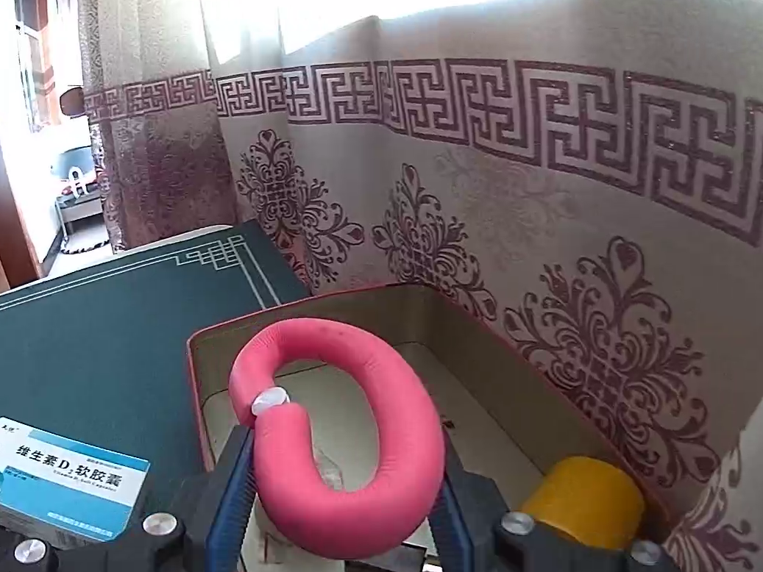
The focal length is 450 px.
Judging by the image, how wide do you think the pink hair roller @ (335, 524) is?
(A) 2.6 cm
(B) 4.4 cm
B
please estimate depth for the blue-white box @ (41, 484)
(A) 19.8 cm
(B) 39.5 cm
A
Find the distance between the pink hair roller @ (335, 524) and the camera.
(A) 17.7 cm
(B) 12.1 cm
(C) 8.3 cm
C
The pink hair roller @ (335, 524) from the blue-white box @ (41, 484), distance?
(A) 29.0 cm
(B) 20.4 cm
B
